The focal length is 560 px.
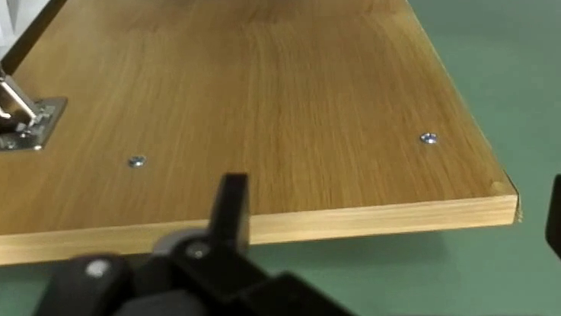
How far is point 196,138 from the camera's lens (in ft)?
1.09

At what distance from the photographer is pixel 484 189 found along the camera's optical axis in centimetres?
28.4

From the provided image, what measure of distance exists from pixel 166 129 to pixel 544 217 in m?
0.27

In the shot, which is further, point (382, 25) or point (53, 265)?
point (382, 25)

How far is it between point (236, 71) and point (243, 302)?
1.025ft

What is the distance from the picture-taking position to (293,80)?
37.9 centimetres

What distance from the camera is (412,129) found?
0.33 meters

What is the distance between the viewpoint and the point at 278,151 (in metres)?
0.32

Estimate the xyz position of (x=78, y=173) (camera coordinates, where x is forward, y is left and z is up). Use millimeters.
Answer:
(308, 110, -9)

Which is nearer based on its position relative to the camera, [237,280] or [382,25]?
[237,280]

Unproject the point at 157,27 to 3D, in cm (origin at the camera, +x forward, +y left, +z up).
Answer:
(45.5, 10.1, 10.7)

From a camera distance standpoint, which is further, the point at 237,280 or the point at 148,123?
the point at 148,123

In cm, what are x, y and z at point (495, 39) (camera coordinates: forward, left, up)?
(62.1, -24.3, 13.4)

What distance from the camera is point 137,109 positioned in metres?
0.36

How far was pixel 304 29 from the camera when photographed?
1.444 ft

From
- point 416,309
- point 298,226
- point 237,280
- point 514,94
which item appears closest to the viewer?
point 237,280

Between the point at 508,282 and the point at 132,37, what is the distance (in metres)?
0.32

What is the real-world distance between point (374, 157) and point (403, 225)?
4.4 centimetres

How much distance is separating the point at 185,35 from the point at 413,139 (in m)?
0.21

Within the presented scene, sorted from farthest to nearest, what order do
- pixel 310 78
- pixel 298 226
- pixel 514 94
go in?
pixel 514 94, pixel 310 78, pixel 298 226

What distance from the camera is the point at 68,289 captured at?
0.10 m

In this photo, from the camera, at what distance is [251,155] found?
31.6 centimetres

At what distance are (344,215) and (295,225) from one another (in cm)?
2.5
